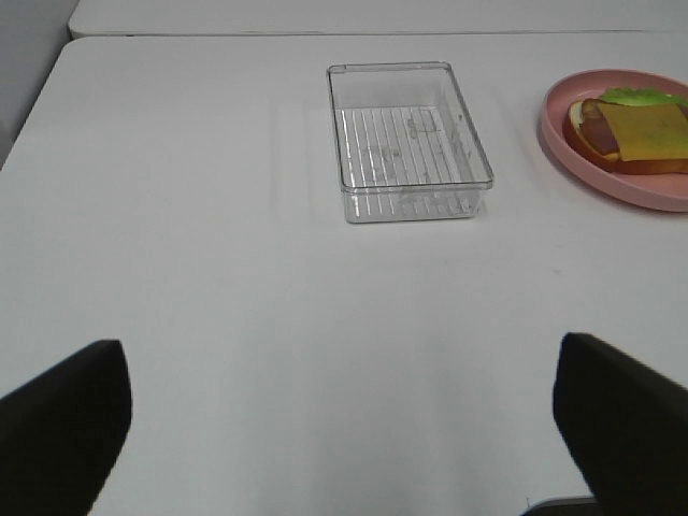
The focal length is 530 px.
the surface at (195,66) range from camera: 0.646 m
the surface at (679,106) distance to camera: 0.560 m
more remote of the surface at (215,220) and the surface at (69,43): The surface at (69,43)
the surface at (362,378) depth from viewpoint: 0.384 m
